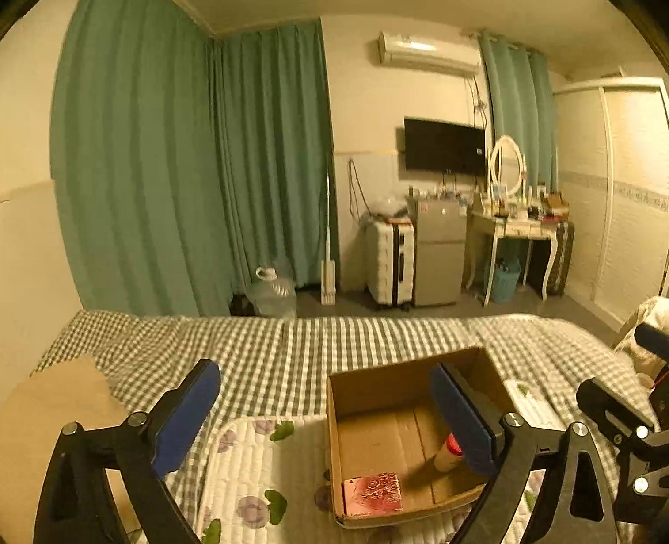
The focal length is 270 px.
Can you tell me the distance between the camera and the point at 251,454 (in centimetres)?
30.7

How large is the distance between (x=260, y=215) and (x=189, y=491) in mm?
2140

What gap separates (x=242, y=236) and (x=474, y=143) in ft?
6.985

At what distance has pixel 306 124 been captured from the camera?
1940mm

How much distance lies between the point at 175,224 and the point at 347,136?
4.664ft

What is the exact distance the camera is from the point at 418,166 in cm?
198.0

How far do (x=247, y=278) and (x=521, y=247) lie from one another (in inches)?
100.11

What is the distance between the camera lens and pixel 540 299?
192.4cm

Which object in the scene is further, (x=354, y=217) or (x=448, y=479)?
(x=354, y=217)

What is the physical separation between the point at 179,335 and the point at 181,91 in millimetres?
1623

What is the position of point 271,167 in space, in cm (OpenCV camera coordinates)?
(-50.1, -84.7, 205.2)

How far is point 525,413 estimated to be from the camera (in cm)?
31.8

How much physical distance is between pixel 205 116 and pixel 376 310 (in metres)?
2.013

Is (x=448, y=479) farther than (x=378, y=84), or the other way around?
(x=378, y=84)

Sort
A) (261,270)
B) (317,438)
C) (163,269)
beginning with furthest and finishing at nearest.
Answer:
(261,270) > (163,269) > (317,438)

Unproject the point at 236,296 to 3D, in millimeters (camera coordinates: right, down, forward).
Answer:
(-831, 206, 2194)

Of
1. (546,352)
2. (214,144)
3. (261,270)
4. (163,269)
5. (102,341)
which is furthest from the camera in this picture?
(214,144)

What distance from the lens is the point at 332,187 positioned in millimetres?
2109

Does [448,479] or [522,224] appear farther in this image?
[522,224]

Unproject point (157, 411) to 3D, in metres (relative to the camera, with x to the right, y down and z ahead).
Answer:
(-0.058, 0.045, 0.066)

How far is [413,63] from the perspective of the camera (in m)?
1.650

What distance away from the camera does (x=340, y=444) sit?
12.81 inches

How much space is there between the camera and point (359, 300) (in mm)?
2200
